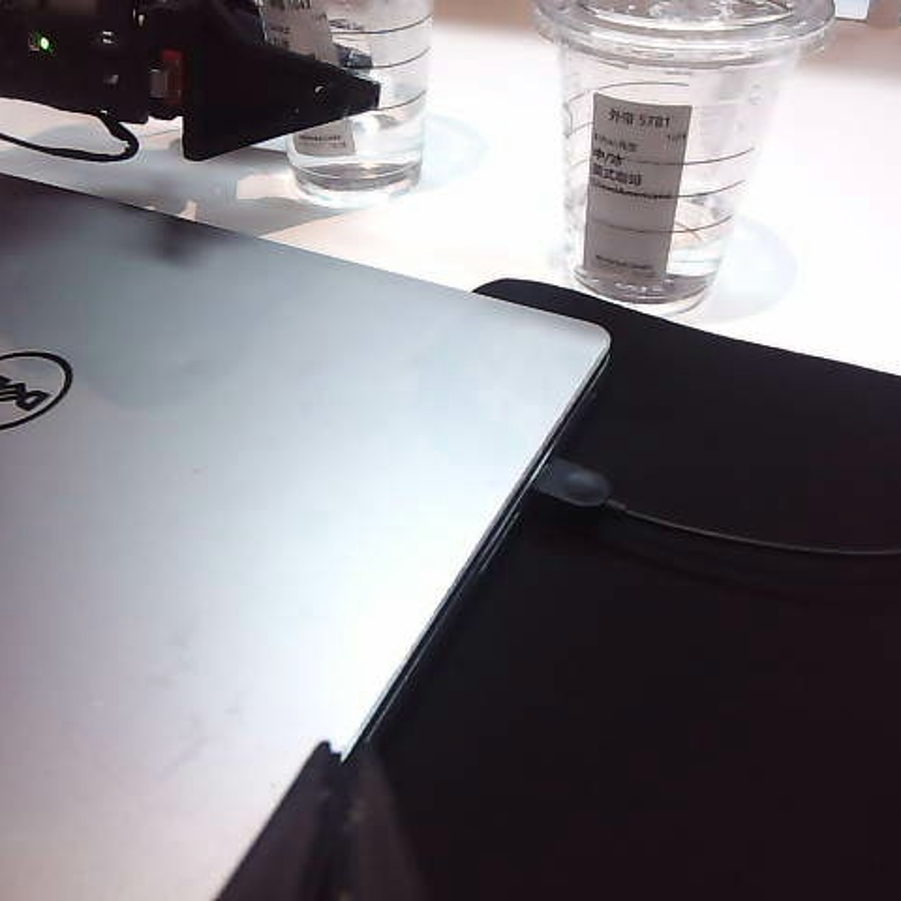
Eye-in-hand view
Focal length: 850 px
What width must the gripper clear to close on the long white label at (637, 151)?
a) 14 mm
b) 30 mm
b
Tell me the distance between the camera and the long white label at (637, 151).
a) 282 mm
b) 190 mm
c) 128 mm
d) 417 mm
a
